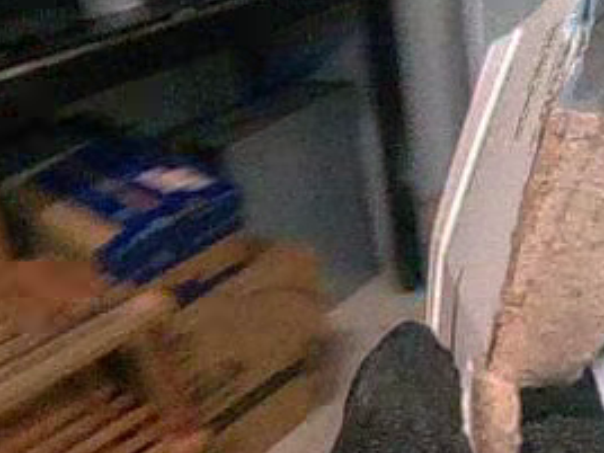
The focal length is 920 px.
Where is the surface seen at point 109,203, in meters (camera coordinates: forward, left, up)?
(1.190, 0.240, 0.026)

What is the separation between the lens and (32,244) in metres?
1.183

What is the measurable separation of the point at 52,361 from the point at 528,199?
2.828ft

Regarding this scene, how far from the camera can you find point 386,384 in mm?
78

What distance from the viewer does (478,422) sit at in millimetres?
72

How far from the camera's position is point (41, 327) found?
950mm

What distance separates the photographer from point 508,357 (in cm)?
7.3

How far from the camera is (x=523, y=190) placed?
0.236 feet

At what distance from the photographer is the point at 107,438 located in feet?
3.452

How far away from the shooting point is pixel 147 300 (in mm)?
941

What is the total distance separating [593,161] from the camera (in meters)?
0.070

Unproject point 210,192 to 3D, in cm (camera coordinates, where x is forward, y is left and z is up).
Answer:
(122.4, 11.7, 4.2)

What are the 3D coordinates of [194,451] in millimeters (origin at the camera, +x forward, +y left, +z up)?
(1021, 118, -251)
